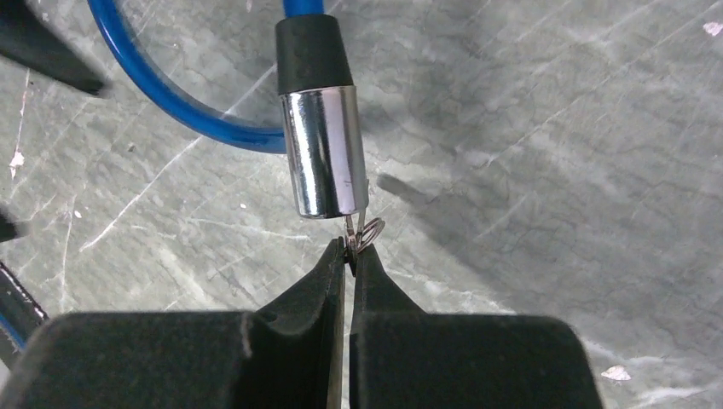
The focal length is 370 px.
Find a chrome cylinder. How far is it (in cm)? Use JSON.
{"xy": [325, 149], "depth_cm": 11.1}
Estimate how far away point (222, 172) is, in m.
0.22
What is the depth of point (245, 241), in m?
0.22
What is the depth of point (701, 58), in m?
0.12
